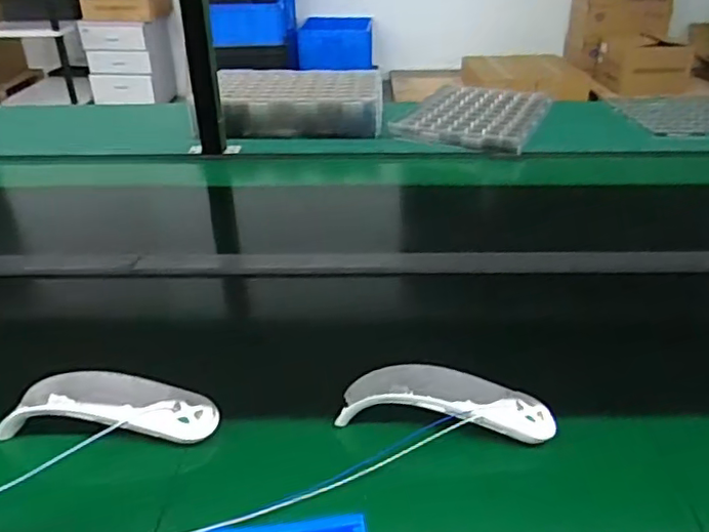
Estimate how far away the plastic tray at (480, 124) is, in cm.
133.8
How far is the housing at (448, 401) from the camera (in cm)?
57.1
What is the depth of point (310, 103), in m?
1.312
